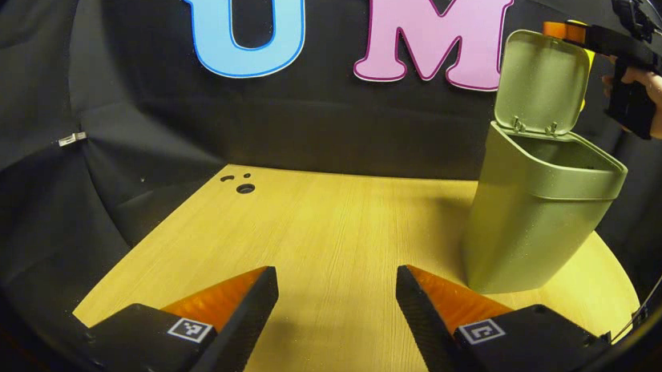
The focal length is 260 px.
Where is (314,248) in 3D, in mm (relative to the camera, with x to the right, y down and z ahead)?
(-32, 140, 487)

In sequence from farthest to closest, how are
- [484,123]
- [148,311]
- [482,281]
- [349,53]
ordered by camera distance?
[484,123]
[349,53]
[482,281]
[148,311]

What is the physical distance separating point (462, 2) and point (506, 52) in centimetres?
19.4

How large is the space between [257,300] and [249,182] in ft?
2.051

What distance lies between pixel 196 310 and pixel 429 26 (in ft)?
1.923

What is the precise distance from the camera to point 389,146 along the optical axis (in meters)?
0.612

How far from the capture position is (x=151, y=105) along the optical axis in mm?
603

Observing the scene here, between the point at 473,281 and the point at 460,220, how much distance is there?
0.211 meters

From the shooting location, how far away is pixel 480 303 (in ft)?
0.317

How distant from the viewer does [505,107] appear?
34.2 centimetres

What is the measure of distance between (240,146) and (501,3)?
795 millimetres

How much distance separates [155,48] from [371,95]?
0.605 m

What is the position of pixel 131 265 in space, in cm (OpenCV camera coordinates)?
(-41.1, 20.5, 39.0)

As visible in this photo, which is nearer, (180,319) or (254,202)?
(180,319)

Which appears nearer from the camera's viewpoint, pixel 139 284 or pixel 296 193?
pixel 139 284

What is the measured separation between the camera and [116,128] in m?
0.587

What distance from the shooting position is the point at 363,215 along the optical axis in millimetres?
579

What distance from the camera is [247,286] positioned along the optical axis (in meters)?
0.125

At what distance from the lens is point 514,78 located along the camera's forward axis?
309 millimetres

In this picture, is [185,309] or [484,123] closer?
[185,309]

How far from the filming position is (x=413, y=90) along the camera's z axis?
0.502m

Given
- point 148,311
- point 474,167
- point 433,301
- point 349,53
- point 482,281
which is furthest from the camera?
point 474,167

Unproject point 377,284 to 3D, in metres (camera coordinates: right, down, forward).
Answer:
(0.079, 0.193, 0.407)
